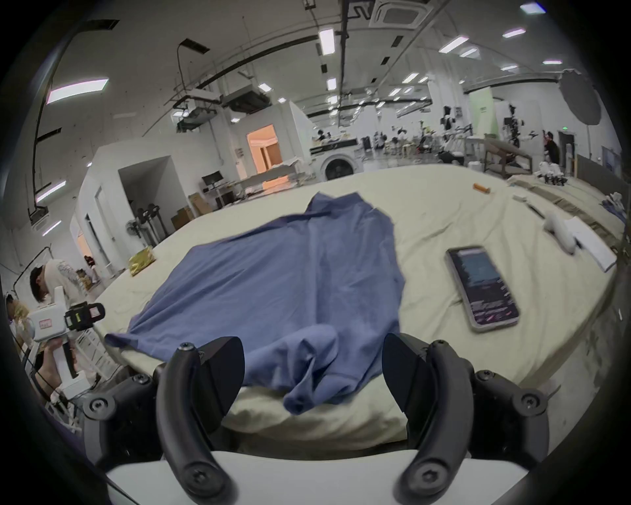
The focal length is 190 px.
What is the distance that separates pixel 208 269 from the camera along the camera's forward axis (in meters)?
0.420

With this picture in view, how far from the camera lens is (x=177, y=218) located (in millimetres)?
4727

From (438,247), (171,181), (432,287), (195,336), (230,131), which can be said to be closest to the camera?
(432,287)

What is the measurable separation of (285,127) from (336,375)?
7.487 m

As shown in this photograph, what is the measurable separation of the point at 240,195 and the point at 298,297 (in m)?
6.981

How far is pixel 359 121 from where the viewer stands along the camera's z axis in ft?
21.157

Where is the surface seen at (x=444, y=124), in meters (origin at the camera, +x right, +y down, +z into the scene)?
(3.209, -3.194, 3.186)

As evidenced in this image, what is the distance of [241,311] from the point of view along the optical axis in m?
0.278

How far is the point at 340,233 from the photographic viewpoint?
15.79 inches

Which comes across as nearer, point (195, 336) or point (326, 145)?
point (195, 336)

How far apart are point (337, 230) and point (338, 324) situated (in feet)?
0.831

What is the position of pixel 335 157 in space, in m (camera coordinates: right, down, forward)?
(0.226, -1.119, 2.007)

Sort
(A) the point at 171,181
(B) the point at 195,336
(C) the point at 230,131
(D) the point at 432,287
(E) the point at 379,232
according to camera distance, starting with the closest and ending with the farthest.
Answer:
1. (D) the point at 432,287
2. (B) the point at 195,336
3. (E) the point at 379,232
4. (A) the point at 171,181
5. (C) the point at 230,131

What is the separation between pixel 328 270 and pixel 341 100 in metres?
8.980

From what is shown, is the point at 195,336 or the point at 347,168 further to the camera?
the point at 347,168

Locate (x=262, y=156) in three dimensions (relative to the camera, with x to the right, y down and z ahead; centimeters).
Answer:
(-214.2, -388.6, 671.6)

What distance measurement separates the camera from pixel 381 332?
176mm

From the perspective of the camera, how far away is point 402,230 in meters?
0.355

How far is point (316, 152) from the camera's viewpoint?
199.7 centimetres

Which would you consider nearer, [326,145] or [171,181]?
[326,145]

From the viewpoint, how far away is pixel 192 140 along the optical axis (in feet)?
15.405

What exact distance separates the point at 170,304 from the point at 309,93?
9278mm

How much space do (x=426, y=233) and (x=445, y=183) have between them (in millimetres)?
425
